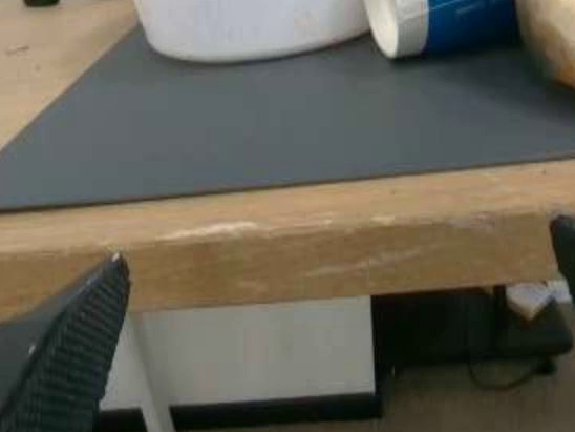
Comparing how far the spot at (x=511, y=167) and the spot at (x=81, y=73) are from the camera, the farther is the spot at (x=81, y=73).
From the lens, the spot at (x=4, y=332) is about 9.0 centimeters away.
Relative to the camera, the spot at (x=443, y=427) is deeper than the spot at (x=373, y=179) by 87.2 centimeters.
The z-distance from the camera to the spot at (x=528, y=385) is 111.1 centimeters.
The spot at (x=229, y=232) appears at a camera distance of 17.2 centimeters.
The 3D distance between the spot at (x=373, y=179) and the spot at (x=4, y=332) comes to 12.7 centimeters.
